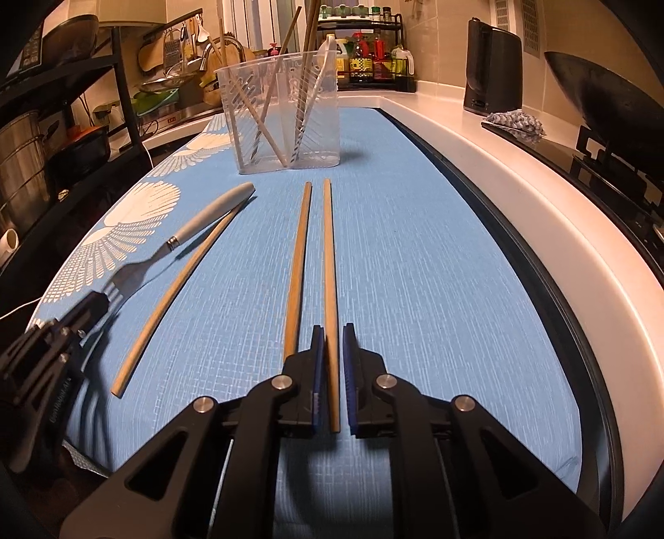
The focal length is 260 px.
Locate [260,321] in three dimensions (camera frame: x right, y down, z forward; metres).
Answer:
(-0.041, 0.028, 0.140)

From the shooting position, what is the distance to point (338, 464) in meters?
0.08

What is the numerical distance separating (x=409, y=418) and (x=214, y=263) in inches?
6.66

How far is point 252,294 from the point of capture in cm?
15.5

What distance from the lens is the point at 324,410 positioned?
0.10 metres

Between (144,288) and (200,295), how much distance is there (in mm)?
66

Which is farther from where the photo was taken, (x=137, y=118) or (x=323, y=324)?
(x=137, y=118)

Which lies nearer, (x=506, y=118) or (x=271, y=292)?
(x=271, y=292)

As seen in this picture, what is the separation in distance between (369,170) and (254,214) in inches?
5.77

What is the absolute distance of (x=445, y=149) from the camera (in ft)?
0.89

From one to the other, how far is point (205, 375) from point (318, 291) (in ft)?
0.27

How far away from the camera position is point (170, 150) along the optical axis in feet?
2.20

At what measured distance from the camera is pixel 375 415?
0.223ft

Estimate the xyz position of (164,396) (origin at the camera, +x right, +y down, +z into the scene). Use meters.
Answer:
(-0.090, 0.067, 0.103)

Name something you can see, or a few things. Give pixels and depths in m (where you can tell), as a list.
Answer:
- black wok [614,100]
- black kettle [492,66]
- dish rag [516,120]: 0.345 m

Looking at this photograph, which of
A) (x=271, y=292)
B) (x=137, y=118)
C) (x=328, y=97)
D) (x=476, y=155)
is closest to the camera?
(x=271, y=292)

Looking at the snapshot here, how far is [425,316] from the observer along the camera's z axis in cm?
13.5

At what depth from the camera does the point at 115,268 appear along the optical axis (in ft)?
0.63
